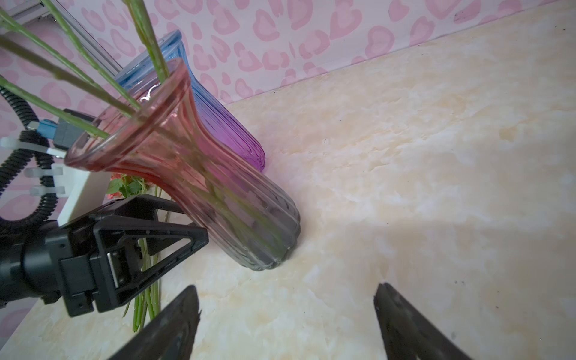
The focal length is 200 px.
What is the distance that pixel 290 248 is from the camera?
26.8 centimetres

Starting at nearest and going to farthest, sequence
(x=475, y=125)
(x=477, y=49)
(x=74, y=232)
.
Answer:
(x=74, y=232), (x=475, y=125), (x=477, y=49)

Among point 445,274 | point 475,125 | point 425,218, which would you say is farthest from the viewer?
point 475,125

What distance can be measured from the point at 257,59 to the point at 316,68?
15.7 centimetres

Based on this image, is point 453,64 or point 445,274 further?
point 453,64

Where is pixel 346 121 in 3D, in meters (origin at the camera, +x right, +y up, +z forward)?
(0.108, 0.098, 0.358)

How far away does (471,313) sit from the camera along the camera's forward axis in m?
0.166

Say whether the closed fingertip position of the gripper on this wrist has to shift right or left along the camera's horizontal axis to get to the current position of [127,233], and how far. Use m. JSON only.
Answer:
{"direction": "left", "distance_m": 0.123}

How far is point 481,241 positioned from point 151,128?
291 mm

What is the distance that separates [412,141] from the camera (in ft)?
0.916

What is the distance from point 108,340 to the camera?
1.032 ft

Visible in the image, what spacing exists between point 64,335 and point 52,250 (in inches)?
15.46

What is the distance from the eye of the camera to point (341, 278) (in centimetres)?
22.2

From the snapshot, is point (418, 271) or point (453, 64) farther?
point (453, 64)

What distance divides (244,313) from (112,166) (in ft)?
0.678

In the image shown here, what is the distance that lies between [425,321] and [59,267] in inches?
8.72

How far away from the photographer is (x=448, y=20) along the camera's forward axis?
1.248 feet

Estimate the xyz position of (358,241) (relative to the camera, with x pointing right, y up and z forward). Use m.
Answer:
(0.085, -0.066, 0.236)

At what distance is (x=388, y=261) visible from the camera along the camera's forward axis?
21.2 cm

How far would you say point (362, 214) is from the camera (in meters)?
0.252

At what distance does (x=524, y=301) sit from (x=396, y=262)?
89mm

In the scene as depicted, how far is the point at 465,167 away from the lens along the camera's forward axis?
9.07 inches

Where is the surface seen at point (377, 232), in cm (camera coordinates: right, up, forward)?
(10.6, -5.5, 23.3)

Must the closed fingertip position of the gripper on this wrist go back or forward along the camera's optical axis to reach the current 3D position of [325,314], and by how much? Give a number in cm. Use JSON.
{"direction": "forward", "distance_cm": 11.5}

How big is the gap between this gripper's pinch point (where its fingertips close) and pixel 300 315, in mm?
152

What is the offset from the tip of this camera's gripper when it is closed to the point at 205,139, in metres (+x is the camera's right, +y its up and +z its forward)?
(-0.068, 0.084, 0.074)
